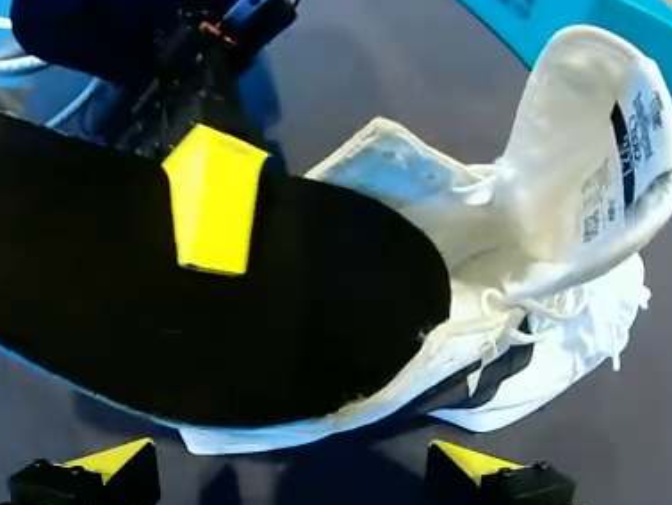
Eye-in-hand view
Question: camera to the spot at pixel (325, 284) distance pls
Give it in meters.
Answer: Roughly 0.116 m.

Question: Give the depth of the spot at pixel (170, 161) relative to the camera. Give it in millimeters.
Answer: Roughly 101 mm.

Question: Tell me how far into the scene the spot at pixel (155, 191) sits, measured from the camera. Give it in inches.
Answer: Estimated at 3.8 in.

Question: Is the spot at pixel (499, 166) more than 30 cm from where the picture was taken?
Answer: nope

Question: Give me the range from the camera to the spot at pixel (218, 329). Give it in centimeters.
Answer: It's 9.3 cm away.

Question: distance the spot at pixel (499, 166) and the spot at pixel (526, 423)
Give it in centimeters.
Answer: ~14.3 cm

